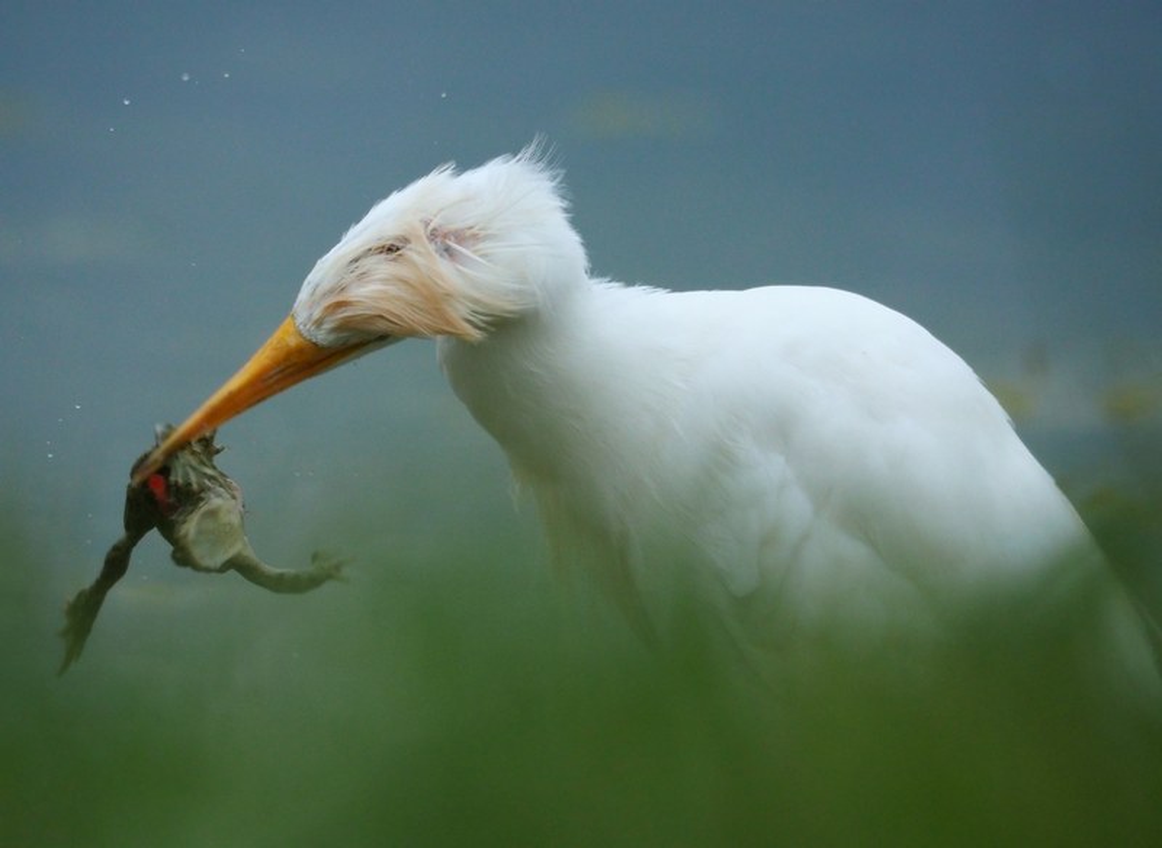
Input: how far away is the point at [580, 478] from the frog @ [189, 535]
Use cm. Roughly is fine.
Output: 14 cm
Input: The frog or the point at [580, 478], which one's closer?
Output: the frog
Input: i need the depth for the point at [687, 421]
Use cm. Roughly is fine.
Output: 61 cm
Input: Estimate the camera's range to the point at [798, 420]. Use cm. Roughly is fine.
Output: 61 cm
